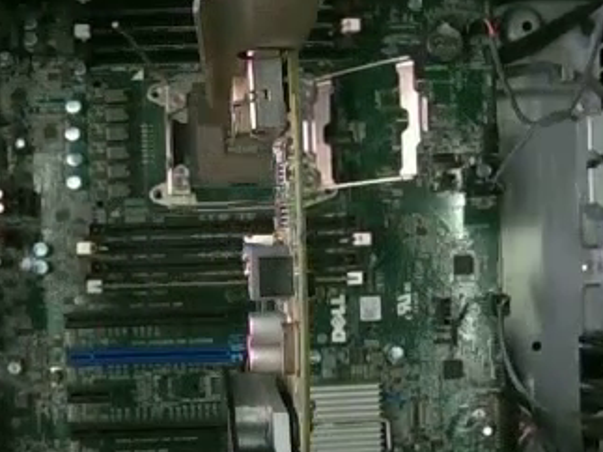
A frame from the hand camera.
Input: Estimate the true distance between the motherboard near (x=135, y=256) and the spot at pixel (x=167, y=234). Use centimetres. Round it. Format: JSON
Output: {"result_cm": 2}
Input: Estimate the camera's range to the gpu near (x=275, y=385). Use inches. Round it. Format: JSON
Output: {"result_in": 6}
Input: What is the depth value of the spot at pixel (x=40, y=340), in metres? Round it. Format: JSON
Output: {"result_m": 0.39}
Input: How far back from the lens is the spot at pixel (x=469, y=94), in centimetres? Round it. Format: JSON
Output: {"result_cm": 43}
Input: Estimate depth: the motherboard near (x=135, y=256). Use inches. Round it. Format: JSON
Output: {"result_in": 16}
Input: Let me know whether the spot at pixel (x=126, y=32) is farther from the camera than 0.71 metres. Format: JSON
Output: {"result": false}
